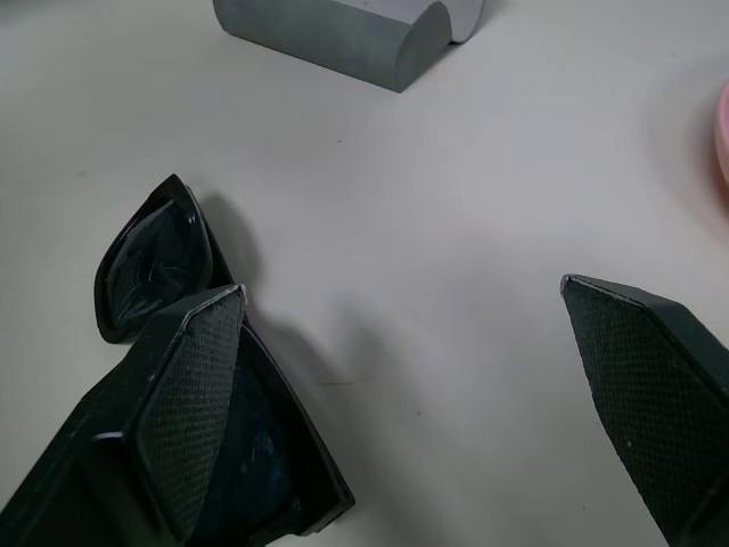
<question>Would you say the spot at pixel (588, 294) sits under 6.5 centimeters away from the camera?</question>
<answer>No</answer>
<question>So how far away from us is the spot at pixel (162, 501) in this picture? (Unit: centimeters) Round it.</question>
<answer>Approximately 6 centimeters</answer>
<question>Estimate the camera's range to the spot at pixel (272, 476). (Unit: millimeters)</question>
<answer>Approximately 114 millimeters</answer>
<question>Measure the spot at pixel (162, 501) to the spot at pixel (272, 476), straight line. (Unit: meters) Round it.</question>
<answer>Approximately 0.06 meters</answer>
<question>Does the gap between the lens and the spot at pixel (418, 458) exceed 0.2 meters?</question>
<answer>No</answer>
